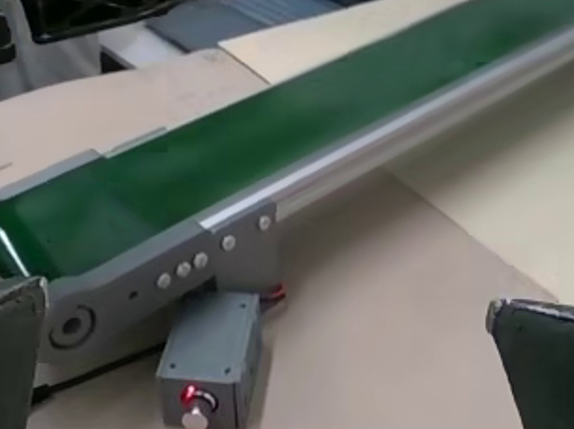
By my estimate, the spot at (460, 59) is 0.480 metres from the camera.
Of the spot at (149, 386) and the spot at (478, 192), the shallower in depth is the spot at (149, 386).
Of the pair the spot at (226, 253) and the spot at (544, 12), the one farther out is the spot at (544, 12).
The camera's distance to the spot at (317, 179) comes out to 0.378 metres.
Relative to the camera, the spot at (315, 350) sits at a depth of 0.359 metres.
